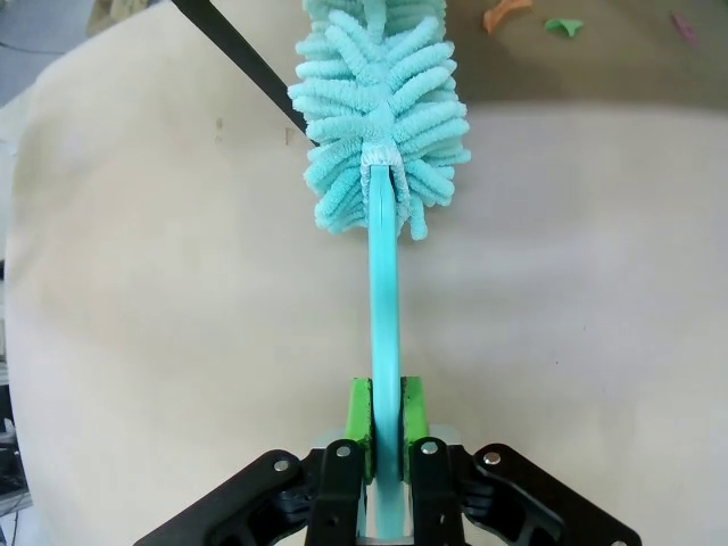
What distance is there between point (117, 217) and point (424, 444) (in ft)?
1.001

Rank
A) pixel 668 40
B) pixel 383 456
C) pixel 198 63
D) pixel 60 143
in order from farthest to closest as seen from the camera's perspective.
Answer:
pixel 60 143 > pixel 198 63 > pixel 668 40 > pixel 383 456

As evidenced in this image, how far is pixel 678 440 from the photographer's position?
0.635 feet

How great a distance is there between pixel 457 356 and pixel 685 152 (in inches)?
8.13

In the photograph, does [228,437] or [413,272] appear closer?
[413,272]

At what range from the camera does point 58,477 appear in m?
0.311

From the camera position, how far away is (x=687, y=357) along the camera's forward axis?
0.644 feet

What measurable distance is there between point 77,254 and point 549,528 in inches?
15.18

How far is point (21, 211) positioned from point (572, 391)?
1.758ft

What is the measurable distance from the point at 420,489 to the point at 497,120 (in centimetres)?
22.0

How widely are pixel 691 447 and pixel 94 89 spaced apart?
1.921 ft

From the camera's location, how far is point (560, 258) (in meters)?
0.220

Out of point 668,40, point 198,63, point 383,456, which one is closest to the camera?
point 383,456

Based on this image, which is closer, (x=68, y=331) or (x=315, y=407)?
(x=315, y=407)

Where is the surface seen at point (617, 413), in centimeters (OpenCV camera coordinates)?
(15.5, 8.0, 20.6)

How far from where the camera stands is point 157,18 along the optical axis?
1.003ft

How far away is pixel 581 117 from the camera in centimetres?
22.1

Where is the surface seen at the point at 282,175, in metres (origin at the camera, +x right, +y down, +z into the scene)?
(-0.052, -0.070, 0.262)

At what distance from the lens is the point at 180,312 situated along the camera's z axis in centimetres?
27.5

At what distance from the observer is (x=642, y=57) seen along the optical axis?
8.30 inches

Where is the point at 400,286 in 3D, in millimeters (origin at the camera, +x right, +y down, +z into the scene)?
(23, 2, 241)

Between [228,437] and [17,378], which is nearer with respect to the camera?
[228,437]

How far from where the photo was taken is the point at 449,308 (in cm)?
23.4
